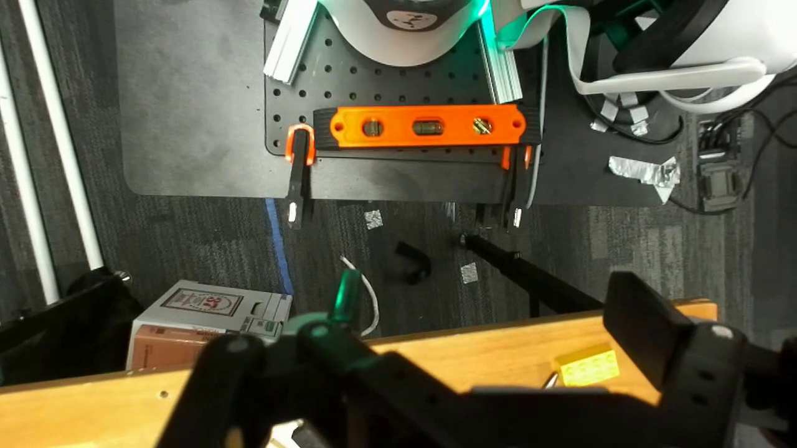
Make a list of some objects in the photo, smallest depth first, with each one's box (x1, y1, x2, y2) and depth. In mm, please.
black orange clamp: [285, 123, 316, 230]; 476 mm
black perforated metal plate: [265, 6, 501, 164]; 482 mm
orange spirit level: [314, 105, 540, 149]; 492 mm
black orange clamp: [501, 146, 532, 229]; 508 mm
yellow sticky note pad: [555, 343, 620, 386]; 520 mm
cardboard box: [126, 280, 292, 369]; 1142 mm
white pole: [0, 40, 60, 304]; 1330 mm
white pole: [19, 0, 104, 269]; 1350 mm

